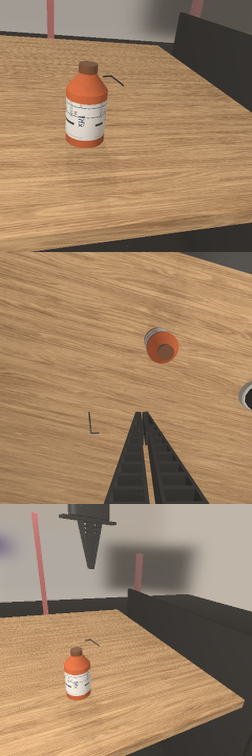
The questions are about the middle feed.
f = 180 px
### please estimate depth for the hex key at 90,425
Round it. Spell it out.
fifty-six centimetres

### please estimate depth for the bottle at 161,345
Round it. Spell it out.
thirty-five centimetres

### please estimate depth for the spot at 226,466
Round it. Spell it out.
sixty-one centimetres

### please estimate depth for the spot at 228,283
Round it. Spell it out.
forty-two centimetres

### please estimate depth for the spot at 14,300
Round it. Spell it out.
forty-four centimetres

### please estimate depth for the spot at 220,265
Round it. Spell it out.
forty centimetres

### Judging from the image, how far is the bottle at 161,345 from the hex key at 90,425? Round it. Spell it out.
thirty-five centimetres

